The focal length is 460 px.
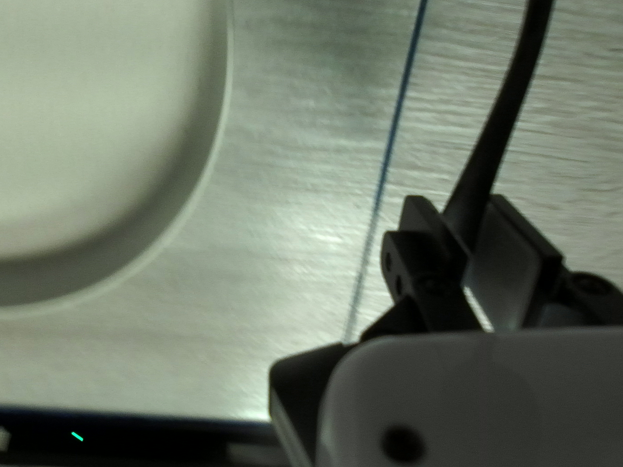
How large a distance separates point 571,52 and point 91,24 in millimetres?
201

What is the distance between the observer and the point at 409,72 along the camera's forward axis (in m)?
0.206

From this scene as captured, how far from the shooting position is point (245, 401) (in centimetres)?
29.3

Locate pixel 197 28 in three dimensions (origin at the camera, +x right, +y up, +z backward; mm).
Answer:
(-46, 84, -186)

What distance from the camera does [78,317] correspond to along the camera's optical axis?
9.92 inches

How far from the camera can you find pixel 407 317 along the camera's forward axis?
4.56 inches

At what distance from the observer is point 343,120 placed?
21.3cm

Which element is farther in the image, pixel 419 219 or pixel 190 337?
pixel 190 337

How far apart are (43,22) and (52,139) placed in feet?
0.162

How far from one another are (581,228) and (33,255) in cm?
28.0

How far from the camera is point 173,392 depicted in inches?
11.20

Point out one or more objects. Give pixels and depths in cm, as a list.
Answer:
- spoon (499,129): 14.1 cm

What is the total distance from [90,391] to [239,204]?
16.1 centimetres

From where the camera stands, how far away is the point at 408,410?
7.4cm

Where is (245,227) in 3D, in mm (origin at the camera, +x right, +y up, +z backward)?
(-34, 3, -235)

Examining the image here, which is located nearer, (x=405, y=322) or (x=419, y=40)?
(x=405, y=322)

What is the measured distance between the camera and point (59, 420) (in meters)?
0.289

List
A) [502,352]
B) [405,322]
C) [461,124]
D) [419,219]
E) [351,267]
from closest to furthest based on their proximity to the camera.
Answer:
[502,352] < [405,322] < [419,219] < [461,124] < [351,267]
